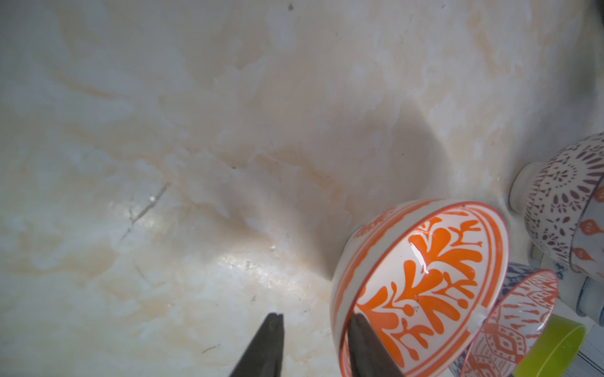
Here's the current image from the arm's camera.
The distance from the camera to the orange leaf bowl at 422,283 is 157 millimetres.
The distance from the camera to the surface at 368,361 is 64 millimetres.
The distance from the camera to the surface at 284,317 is 150 millimetres.
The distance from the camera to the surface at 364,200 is 146 millimetres.
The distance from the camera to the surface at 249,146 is 108 millimetres.
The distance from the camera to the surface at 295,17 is 99 millimetres.
